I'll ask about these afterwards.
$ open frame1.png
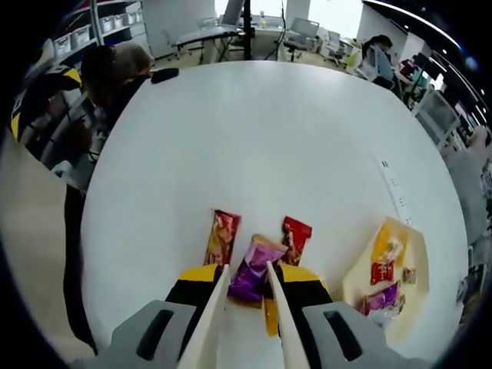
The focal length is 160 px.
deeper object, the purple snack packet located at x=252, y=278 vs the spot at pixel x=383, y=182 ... the spot at pixel x=383, y=182
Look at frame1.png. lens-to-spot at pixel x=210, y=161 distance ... 22.9 cm
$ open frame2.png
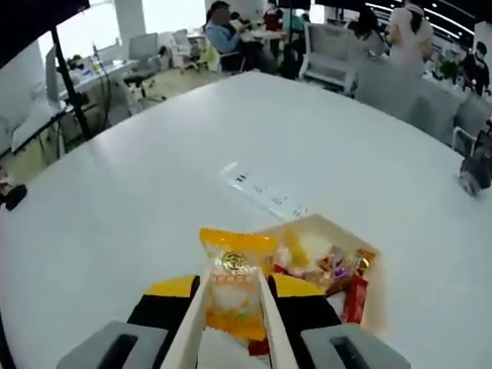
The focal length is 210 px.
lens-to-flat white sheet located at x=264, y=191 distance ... 37.4 cm
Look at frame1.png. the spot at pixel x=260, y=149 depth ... 24.1 cm
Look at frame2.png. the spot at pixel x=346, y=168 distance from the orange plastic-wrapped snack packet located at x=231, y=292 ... 39.1 cm
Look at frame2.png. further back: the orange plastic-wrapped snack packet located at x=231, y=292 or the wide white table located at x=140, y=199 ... the wide white table
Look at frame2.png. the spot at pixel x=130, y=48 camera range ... 217.4 cm
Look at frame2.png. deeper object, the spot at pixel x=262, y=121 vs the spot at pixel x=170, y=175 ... the spot at pixel x=262, y=121
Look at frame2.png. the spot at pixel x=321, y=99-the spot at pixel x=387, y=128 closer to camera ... the spot at pixel x=387, y=128
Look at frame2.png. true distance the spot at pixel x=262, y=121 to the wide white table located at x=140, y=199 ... 37.4 cm
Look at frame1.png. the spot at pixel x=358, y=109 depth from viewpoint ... 32.9 cm
